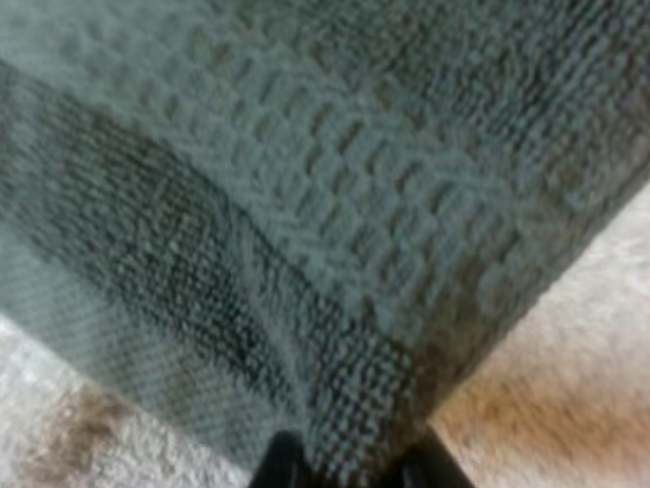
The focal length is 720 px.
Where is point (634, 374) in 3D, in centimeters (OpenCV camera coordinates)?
(6.0, 2.6, 14.2)

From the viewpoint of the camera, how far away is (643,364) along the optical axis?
14.1 centimetres

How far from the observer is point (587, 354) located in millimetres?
142

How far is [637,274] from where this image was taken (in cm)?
13.8

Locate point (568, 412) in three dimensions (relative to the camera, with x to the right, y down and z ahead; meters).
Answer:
(0.049, 0.034, 0.145)

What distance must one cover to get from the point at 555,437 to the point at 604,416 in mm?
10

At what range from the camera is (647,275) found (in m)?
0.138

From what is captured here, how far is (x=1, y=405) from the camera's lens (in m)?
0.157

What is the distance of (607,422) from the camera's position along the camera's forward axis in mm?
145

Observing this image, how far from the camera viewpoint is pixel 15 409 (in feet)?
0.515

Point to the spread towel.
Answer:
[319,188]

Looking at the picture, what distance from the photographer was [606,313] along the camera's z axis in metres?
0.140
